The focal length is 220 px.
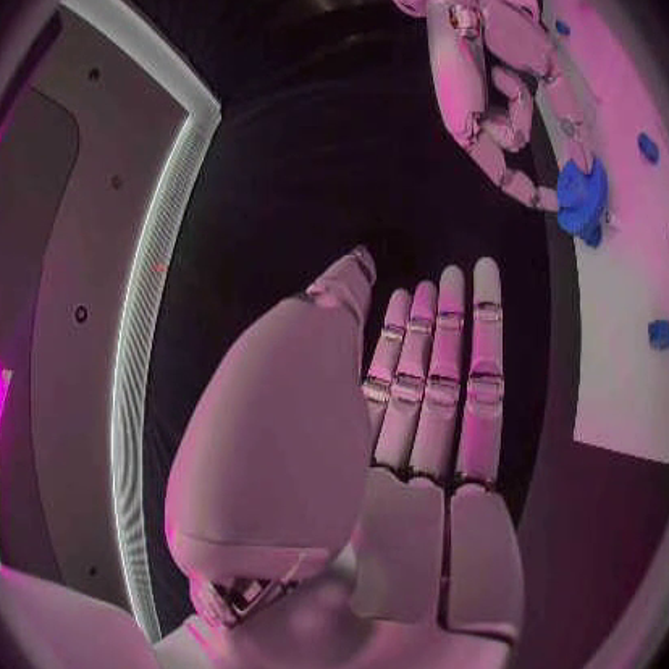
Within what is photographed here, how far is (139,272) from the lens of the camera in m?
0.910

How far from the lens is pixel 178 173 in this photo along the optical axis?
102.6 cm

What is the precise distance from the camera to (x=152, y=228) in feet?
3.113

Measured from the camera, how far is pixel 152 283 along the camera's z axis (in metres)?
0.946

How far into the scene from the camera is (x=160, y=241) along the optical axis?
97.4 centimetres

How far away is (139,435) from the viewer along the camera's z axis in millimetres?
859
